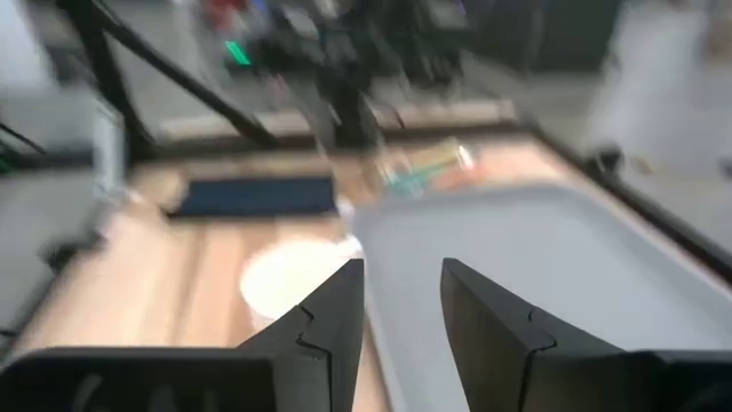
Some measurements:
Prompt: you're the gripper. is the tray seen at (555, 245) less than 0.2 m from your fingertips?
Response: no

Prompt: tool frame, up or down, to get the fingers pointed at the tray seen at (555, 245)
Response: down

